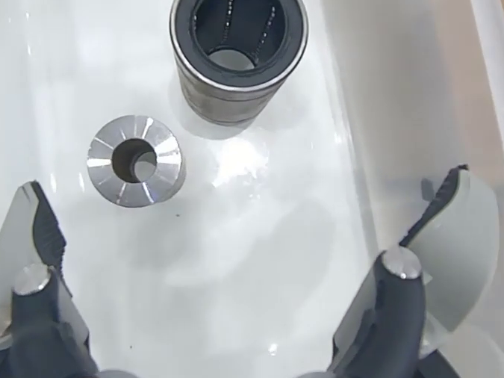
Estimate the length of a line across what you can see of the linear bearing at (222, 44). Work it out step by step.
Physical size ≈ 4.9 cm
Endpoints: (174, 55), (306, 26)
Apparent size = √((306 - 174)² + (55 - 26)²) = 135 px
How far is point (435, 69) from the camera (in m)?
0.129
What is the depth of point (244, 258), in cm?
19.2
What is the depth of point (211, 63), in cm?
12.9
